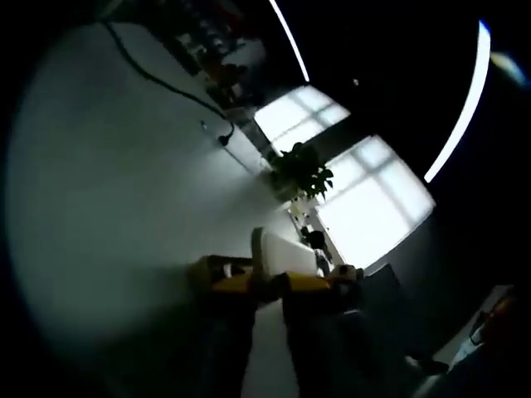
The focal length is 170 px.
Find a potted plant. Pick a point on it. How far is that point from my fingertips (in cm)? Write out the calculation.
Where the fingertips would meet: pixel (266, 263), depth: about 12.4 cm
Potted plant: pixel (299, 173), depth: about 104.0 cm
Ahead = object depth - fingertip depth = 104.0 - 12.4 = 91.6 cm
Right of the fingertips: about 18.3 cm
Down from the fingertips: about -19.0 cm
Total distance = sqrt(ahead^2 + right^2 + down^2) = sqrt(91.6^2 + 18.3^2 + (-19.0)^2) = 95.3 cm
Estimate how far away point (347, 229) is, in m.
2.346
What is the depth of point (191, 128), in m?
0.329
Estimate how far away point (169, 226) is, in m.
0.141
